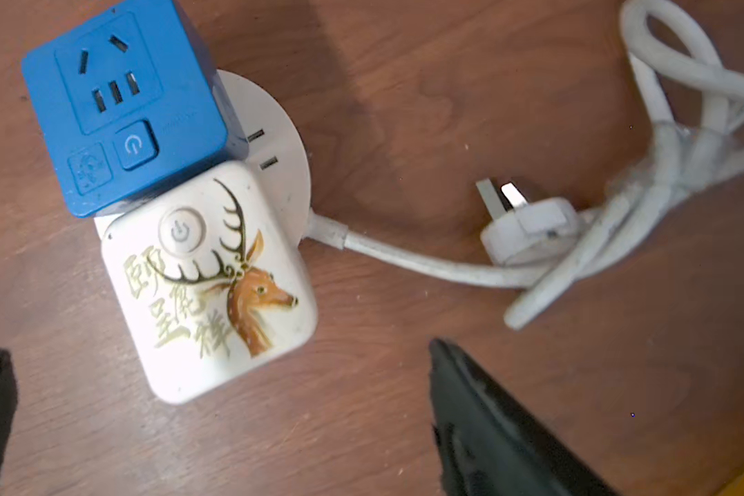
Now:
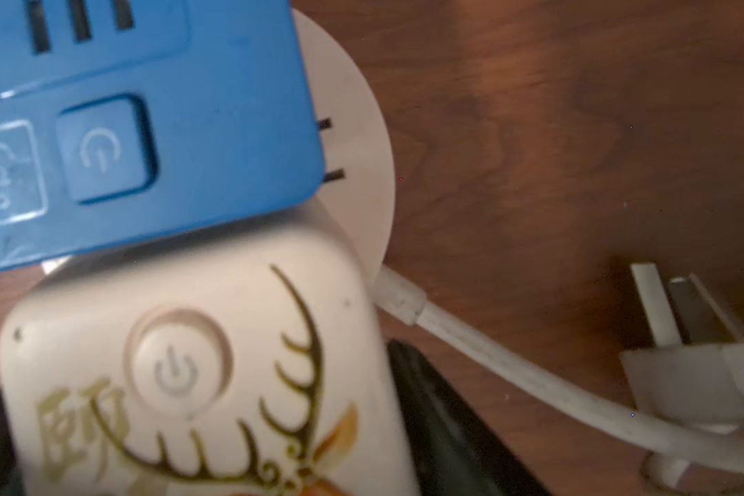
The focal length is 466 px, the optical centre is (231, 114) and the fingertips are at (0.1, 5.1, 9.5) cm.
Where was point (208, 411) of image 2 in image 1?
[198, 249]
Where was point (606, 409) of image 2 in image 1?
[463, 267]
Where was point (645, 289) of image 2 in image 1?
[486, 195]
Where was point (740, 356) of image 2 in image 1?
[526, 212]
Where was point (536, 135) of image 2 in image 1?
[402, 116]
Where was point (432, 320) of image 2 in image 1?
[354, 241]
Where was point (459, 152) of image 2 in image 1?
[357, 137]
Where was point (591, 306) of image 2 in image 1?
[463, 218]
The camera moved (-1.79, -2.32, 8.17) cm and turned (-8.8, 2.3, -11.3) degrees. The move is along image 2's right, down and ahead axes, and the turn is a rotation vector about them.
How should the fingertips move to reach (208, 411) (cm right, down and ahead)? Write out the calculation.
In image 1: (198, 249)
Lens distortion: small
Without the rotation = (198, 249) rotated by (8.8, -2.3, 11.3) degrees = (162, 164)
Shift in y = 164 - 411 = -247 px
Pixels from centre = 164 - 114 = 50 px
Depth = (focal length × move down - pixels from centre × move ahead) / shift = (466 × (-2.32) - 50 × 8.17) / (-247) = (-1081.12 - 408.5) / (-247) = -1489.62 / (-247) = 6.0 cm
Right of the camera ≈ -0.3 cm
Down from the camera ≈ 3.6 cm
From the fingertips = (right, down, depth) - fingertips = (-0.3, 3.6, 6.0) - (0.1, 5.1, 9.5) = (-0.4, -1.5, -3.5) cm
If I closed now, would that point be between the fingertips? no
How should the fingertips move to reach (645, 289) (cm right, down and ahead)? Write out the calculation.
In image 1: (486, 195)
Lens distortion: small
Without the rotation = (486, 195) rotated by (8.8, -2.3, 11.3) degrees = (444, 167)
Shift in x = 444 - 645 = -201 px
Pixels from centre = 444 - 231 = 213 px
Depth = (focal length × move right - pixels from centre × move ahead) / shift = (466 × (-1.79) - 213 × 8.17) / (-201) = (-834.14 - 1740.21) / (-201) = -2574.35 / (-201) = 12.8 cm
Right of the camera ≈ 11.4 cm
Down from the camera ≈ 4.5 cm
From the fingertips = (right, down, depth) - fingertips = (11.4, 4.5, 12.8) - (0.1, 5.1, 9.5) = (11.3, -0.6, 3.3) cm
If I closed now, would that point be between the fingertips? no
